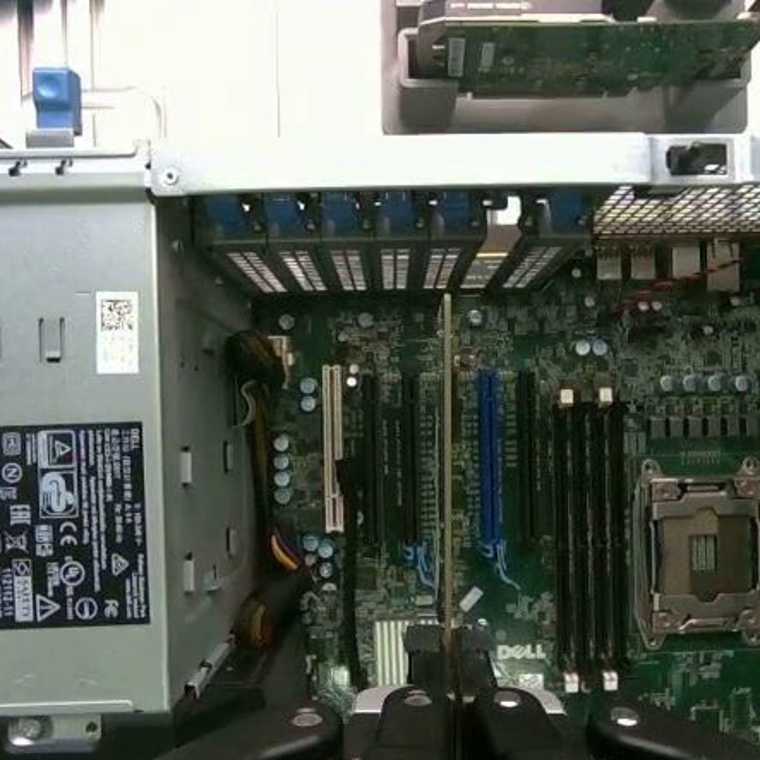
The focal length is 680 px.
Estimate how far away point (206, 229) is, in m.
0.249
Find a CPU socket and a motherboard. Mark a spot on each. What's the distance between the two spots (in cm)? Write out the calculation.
CPU socket: at (702, 532), depth: about 36.3 cm
Motherboard: at (637, 513), depth: about 36.3 cm
Offset across the image: about 3.7 cm
Depth offset = 36.3 - 36.3 = 0.0 cm
Straight-line distance = sqrt(offset across the image^2 + depth offset^2) = sqrt(3.7^2 + 0.0^2) = 3.7 cm
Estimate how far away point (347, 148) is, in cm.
20.9
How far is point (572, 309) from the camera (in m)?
0.364
